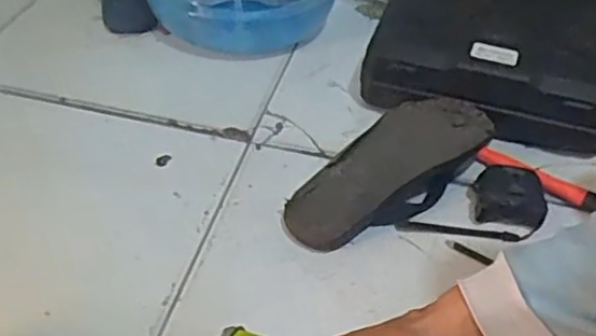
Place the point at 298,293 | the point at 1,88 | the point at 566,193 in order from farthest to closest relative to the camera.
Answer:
the point at 1,88
the point at 566,193
the point at 298,293

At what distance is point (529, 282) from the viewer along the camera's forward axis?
14.89 inches

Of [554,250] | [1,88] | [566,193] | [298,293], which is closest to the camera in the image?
[554,250]

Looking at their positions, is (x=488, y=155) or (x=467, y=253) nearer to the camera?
(x=467, y=253)

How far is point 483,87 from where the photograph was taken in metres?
0.74

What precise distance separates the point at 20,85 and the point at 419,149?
18.91 inches

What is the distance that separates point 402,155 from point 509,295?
315 mm

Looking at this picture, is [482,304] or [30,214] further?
[30,214]

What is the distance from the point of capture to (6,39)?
0.89 metres

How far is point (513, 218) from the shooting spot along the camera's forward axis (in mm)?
680

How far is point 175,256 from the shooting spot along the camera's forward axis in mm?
642

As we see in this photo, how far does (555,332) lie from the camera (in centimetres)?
36.9

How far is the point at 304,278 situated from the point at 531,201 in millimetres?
242

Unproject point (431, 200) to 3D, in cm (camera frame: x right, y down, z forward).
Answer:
(13.9, 3.4, 70.1)

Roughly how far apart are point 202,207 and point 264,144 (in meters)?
0.11

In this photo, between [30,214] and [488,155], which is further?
[488,155]

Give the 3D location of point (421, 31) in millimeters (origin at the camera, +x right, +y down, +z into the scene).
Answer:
(145, -161, 800)

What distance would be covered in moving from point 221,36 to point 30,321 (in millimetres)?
425

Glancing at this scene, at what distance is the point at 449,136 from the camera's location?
0.69m

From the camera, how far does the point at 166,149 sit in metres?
0.74

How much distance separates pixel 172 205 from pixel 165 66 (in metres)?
0.25

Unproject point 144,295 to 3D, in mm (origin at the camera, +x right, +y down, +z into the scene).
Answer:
(-138, 115, 605)

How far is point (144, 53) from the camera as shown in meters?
0.89
